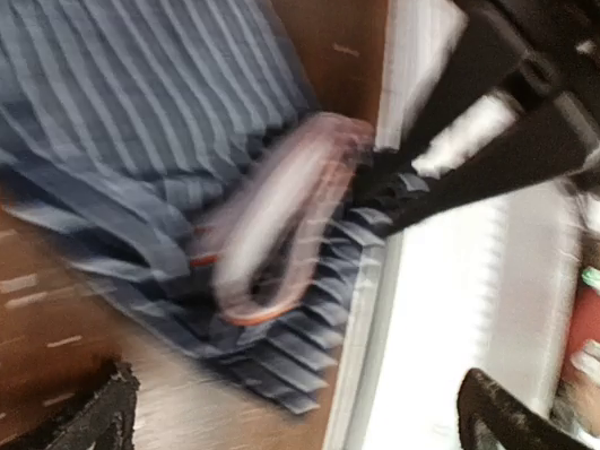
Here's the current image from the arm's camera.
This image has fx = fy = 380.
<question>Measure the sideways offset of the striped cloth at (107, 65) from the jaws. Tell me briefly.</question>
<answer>From here, 5.0 cm left.</answer>
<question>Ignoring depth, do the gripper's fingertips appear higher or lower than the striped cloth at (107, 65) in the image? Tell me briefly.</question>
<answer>The gripper's fingertips are lower in the image.</answer>
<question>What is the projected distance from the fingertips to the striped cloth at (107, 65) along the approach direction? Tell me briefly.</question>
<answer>Roughly 3.2 cm ahead of the tips.</answer>
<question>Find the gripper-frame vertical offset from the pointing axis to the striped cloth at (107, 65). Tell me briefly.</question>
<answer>Target offset 8.2 cm up.</answer>
